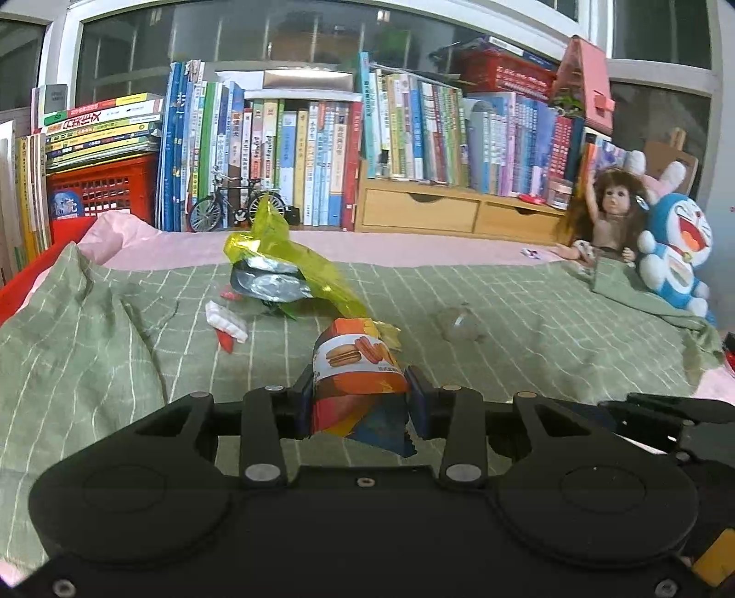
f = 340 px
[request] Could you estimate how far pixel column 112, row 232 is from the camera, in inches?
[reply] ~16.9 in.
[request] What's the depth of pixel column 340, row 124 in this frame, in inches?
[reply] ~21.8 in.
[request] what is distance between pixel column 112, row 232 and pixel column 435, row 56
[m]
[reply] ~0.855 m.
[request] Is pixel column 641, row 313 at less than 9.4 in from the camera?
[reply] No.
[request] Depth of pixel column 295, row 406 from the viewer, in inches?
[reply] ~3.7 in.
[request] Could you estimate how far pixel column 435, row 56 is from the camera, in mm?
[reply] ~747 mm.
